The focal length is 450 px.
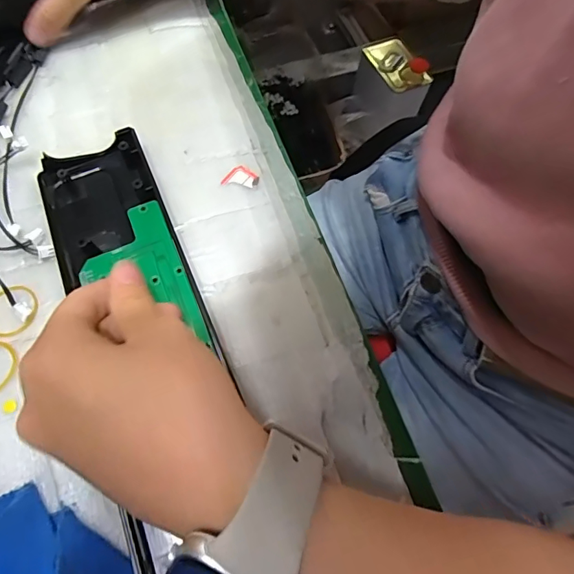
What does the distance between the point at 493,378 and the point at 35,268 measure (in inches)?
13.87

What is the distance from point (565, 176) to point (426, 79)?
913mm

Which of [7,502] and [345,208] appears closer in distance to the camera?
[7,502]

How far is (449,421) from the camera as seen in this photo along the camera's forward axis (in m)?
0.450

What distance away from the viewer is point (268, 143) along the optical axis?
298 millimetres

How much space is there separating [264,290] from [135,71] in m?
0.202

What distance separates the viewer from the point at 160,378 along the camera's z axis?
0.161 metres

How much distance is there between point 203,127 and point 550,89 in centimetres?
19.6

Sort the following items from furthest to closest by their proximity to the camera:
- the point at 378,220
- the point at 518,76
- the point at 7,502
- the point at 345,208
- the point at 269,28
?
1. the point at 269,28
2. the point at 345,208
3. the point at 378,220
4. the point at 518,76
5. the point at 7,502

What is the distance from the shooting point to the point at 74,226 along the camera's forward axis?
258 mm

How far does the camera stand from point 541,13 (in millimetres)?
213

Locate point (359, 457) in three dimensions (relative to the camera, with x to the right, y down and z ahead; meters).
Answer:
(0.032, 0.078, 0.234)

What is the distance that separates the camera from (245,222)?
0.892ft

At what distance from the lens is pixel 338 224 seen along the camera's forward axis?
510mm

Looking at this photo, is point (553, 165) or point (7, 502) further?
point (553, 165)

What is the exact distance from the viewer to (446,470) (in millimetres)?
456

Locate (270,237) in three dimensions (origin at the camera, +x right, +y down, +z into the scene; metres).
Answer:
(-0.011, -0.030, 0.270)

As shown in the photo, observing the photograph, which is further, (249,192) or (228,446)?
(249,192)

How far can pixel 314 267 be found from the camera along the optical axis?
267mm

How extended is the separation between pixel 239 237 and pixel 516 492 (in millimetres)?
349

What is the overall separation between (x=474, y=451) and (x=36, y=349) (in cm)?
39.6

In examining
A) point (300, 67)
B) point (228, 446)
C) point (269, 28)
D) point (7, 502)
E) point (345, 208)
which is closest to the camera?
point (228, 446)

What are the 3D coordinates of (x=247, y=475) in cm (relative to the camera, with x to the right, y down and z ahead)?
(-1.3, 5.6, 14.6)
